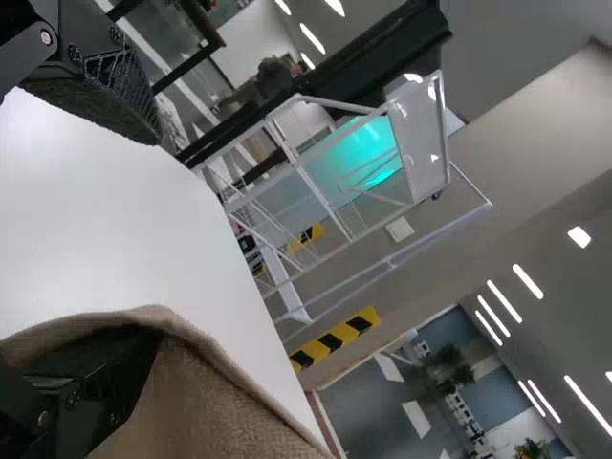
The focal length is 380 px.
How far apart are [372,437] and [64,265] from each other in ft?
12.746

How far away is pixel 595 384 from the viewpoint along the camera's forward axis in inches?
228.51

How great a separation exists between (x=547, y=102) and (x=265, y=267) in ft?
6.147

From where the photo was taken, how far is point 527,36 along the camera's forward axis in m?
2.753

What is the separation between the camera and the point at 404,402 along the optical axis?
6.177m

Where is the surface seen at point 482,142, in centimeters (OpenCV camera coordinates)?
(101.8, -47.7, 214.8)

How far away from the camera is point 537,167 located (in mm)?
1977

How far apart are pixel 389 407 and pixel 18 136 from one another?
5.430 meters

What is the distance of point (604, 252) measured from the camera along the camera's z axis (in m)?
3.349

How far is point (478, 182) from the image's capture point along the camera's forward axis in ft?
6.793

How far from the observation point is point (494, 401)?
11.920 m

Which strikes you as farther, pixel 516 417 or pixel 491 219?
pixel 516 417

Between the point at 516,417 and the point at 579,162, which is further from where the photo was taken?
the point at 516,417

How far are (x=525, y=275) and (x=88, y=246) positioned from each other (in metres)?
6.397

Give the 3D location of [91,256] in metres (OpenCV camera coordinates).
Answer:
(-0.158, 0.023, 0.276)

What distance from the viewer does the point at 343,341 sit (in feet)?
6.741

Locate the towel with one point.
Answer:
(183, 392)

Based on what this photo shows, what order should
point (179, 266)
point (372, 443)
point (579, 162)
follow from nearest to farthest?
1. point (179, 266)
2. point (579, 162)
3. point (372, 443)
